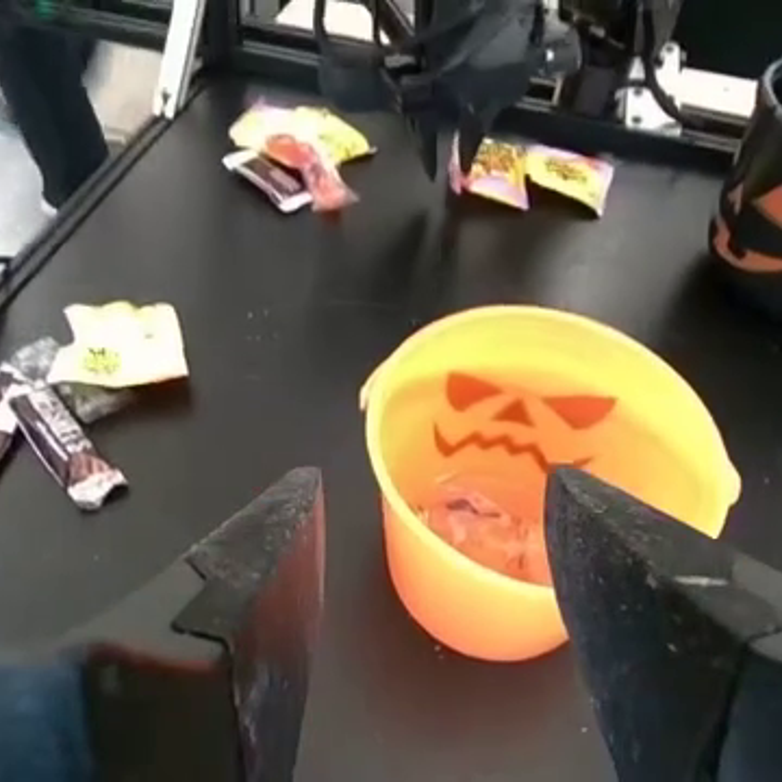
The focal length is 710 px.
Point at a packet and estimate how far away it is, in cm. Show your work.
Pixel: (565, 172)
Endpoints: (527, 165), (608, 190)
Size in pixels = √((608 - 527)² + (190 - 165)²) = 85 px
Physical size ≈ 7.0 cm
Distance from the camera = focal length × physical size / size in pixels = 710 × 7.0 / 85 = 58.5 cm
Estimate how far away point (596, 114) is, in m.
0.634
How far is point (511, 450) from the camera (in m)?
0.395
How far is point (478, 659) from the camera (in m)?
0.342
